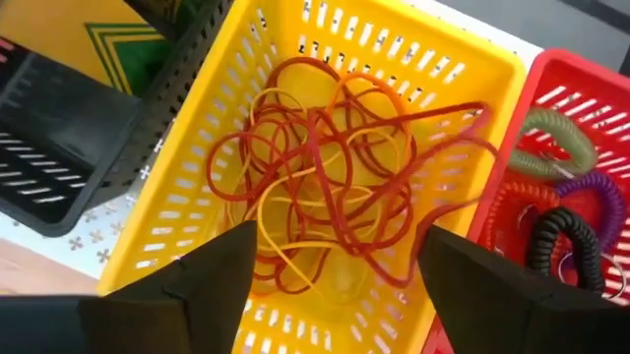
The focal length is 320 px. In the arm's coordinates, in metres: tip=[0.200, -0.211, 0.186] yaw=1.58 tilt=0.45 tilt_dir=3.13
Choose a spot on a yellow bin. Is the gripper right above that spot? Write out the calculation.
Yellow bin: at (246, 187)
Spot straight below the gripper: (333, 225)
Gap right in the picture ≈ -0.043 m
Gap up in the picture ≈ 0.018 m
Picture right, in the arm's axes = (cos(yaw), sin(yaw)) = (cos(1.58), sin(1.58)) = (-0.009, 1.000)
Picture up, in the arm's axes = (-sin(yaw), cos(yaw)) = (-1.000, -0.009)
Move = gap right × picture right + gap up × picture up = -0.043 × (-0.009, 1.000) + 0.018 × (-1.000, -0.009) = (-0.018, -0.043) m
Goal = tip + move = (0.200, -0.211) + (-0.018, -0.043) = (0.182, -0.254) m
Distance to move = √((-0.018)² + (-0.043)²) = 0.047 m
Lined up (within 0.02 m)? 0.047 ≥ 0.02, so no
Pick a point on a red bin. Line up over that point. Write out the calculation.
Red bin: at (591, 117)
Spot straight below the gripper: (333, 225)
Gap right in the picture ≈ 0.114 m
Gap up in the picture ≈ 0.050 m
Picture right, in the arm's axes = (cos(yaw), sin(yaw)) = (cos(1.58), sin(1.58)) = (-0.009, 1.000)
Picture up, in the arm's axes = (-sin(yaw), cos(yaw)) = (-1.000, -0.009)
Move = gap right × picture right + gap up × picture up = 0.114 × (-0.009, 1.000) + 0.050 × (-1.000, -0.009) = (-0.051, 0.114) m
Goal = tip + move = (0.200, -0.211) + (-0.051, 0.114) = (0.149, -0.097) m
Distance to move = √((-0.051)² + 0.114²) = 0.125 m
Lined up already (within 0.02 m)? 0.125 ≥ 0.02, so no
